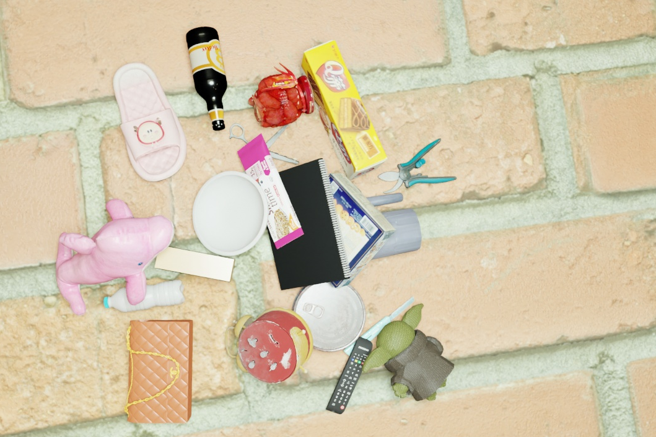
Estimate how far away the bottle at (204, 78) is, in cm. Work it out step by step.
Edge pixels: (200, 27), (219, 130)
True size parallel to the image plane ≈ 19.0 cm
Size in the image = √((219 - 200)² + (130 - 27)²) = 105 px
Focal length ≈ 570 px
Distance = focal length × true size / size in the image = 570 × 19.0 / 105 = 103.1 cm
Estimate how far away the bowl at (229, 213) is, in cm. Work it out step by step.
Edge pixels: (229, 171), (229, 256)
True size parallel to the image plane ≈ 15.2 cm
Size in the image = 256 - 171 = 85 px
Distance = focal length × true size / size in the image = 570 × 15.2 / 85 = 101.9 cm
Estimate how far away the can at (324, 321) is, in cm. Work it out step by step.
Edge pixels: (292, 309), (365, 309)
True size parallel to the image plane ≈ 13.2 cm
Size in the image = 365 - 292 = 73 px
Distance = focal length × true size / size in the image = 570 × 13.2 / 73 = 103.1 cm
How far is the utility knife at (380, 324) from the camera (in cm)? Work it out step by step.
Edge pixels: (346, 354), (414, 299)
True size parallel to the image plane ≈ 16.2 cm
Size in the image = √((414 - 346)² + (354 - 299)²) = 87 px
Distance = focal length × true size / size in the image = 570 × 16.2 / 87 = 106.1 cm
